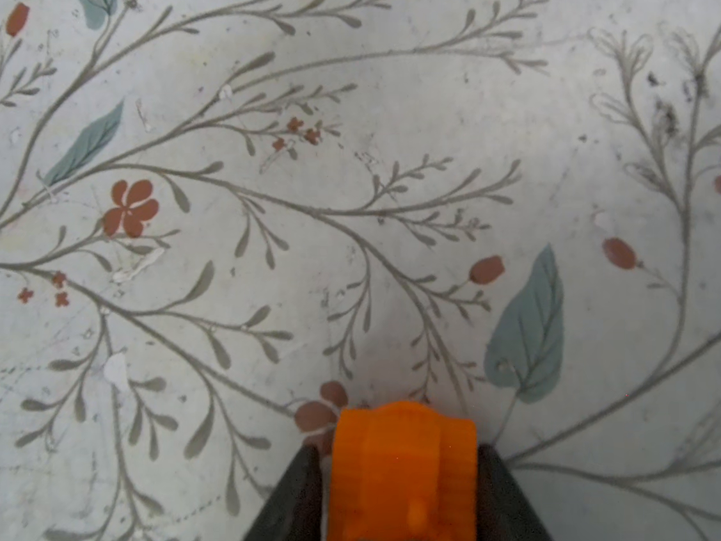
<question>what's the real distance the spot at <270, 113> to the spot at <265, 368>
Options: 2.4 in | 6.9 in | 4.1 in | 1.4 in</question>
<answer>2.4 in</answer>
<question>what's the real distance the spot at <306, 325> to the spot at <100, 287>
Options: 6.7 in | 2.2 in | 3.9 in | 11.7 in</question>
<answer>2.2 in</answer>
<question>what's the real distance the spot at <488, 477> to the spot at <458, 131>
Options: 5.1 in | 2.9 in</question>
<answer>2.9 in</answer>
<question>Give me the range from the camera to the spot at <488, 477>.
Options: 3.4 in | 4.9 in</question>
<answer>3.4 in</answer>
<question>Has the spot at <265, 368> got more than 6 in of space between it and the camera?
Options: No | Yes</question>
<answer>No</answer>
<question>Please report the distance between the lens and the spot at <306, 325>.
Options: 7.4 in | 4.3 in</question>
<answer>4.3 in</answer>
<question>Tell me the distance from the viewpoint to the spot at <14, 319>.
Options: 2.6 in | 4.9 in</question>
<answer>4.9 in</answer>
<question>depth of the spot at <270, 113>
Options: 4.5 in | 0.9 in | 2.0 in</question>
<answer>4.5 in</answer>
